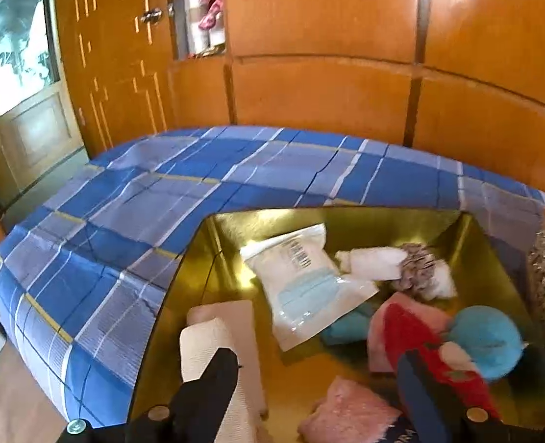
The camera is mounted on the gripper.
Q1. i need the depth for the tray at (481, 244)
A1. Approx. 9.2 inches.

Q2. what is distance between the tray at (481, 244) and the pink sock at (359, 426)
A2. Approx. 8.1 inches.

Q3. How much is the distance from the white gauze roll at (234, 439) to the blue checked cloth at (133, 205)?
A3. Approx. 15.7 inches.

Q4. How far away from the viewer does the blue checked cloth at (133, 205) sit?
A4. Approx. 17.5 inches.

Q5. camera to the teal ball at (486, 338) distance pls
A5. Approx. 5.5 inches.

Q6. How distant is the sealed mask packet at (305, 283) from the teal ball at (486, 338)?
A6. Approx. 5.4 inches.

